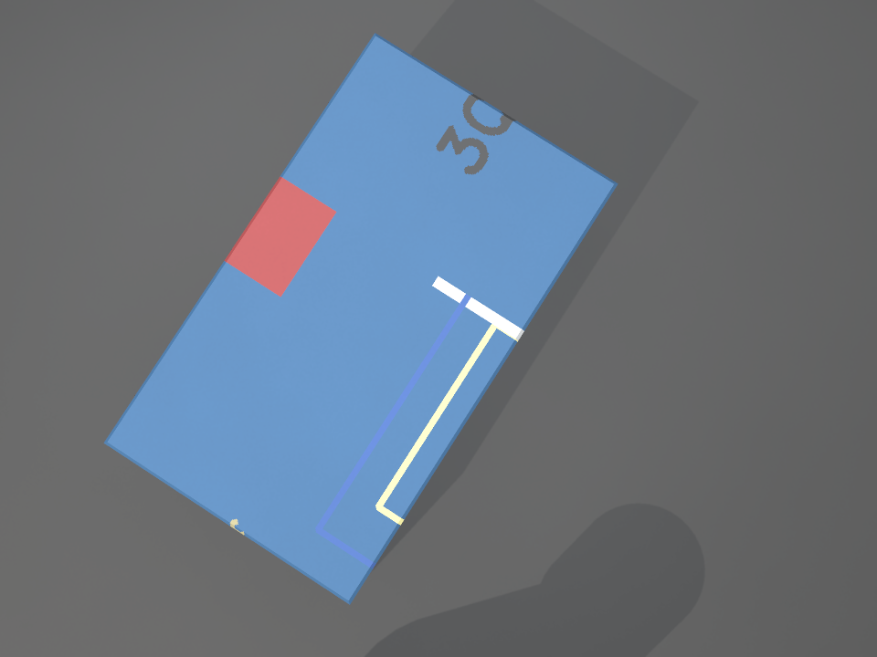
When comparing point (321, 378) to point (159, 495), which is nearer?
point (321, 378)

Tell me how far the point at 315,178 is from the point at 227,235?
0.173ft

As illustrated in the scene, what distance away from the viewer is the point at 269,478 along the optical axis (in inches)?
10.40

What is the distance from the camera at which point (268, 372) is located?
10.49 inches

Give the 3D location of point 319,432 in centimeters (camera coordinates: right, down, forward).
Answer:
(-2.9, 2.5, 26.5)

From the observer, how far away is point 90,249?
31.3cm

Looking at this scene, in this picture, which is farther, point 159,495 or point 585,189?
point 159,495

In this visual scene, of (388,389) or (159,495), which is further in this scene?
(159,495)

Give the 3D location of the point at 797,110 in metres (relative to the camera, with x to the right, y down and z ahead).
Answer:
(0.102, -0.062, 0.313)

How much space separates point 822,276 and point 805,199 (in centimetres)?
2.3

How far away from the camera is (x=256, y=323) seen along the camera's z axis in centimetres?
26.7

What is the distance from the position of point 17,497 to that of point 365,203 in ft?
0.433

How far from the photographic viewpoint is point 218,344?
26.7cm

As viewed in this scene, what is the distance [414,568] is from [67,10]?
189mm

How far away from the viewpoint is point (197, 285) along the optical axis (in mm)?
312

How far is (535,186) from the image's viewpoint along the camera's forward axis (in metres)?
0.269

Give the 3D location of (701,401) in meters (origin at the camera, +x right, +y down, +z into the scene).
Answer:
(0.073, 0.021, 0.307)

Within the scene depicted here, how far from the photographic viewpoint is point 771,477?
1.000 feet

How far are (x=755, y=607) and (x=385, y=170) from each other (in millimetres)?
156

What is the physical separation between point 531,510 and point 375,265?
0.282 feet

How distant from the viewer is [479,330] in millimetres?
266
